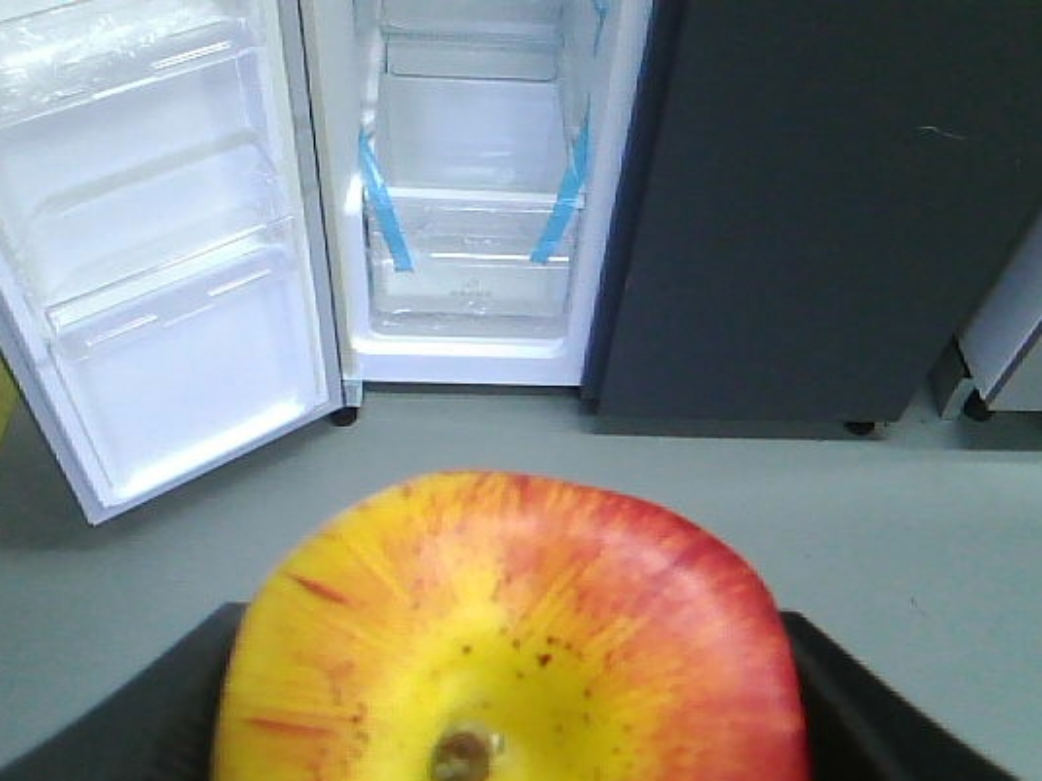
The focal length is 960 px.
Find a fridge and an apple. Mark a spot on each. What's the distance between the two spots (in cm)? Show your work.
Fridge: at (219, 215), depth ≈ 103.9 cm
Apple: at (509, 711), depth ≈ 9.6 cm
Gap in the image plane ≈ 41.6 cm
Depth gap = 103.9 − 9.6 = 94.3 cm
Distance = √(gap in the image plane² + depth gap²) = √(41.6² + 94.3²) = 103.1 cm
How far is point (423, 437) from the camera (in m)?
1.451
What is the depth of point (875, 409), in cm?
144.9
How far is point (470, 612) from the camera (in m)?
0.099
